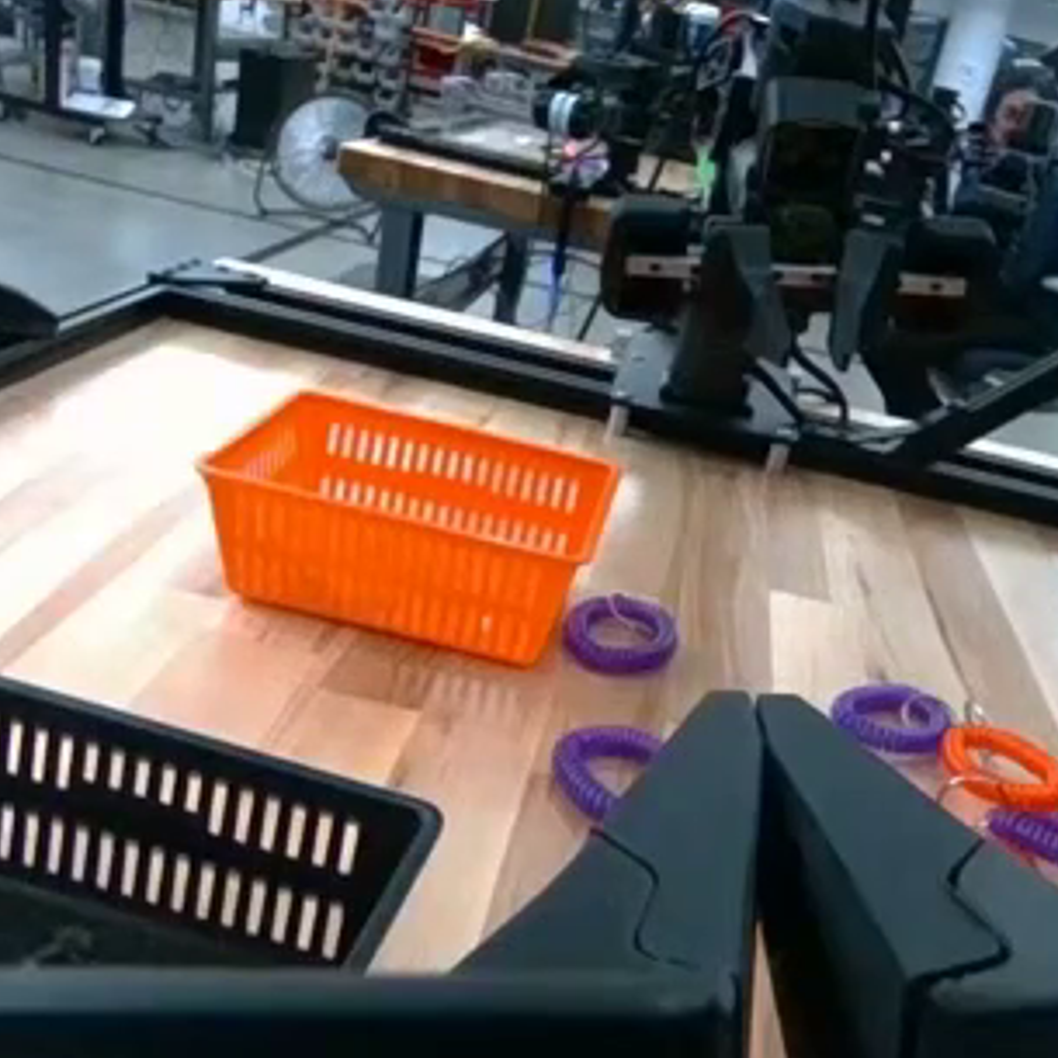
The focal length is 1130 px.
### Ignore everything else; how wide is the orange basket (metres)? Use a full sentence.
The width across the orange basket works out to 0.143m.

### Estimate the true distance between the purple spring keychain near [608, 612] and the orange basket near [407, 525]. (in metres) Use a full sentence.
Between the purple spring keychain near [608, 612] and the orange basket near [407, 525], the distance is 0.119m.

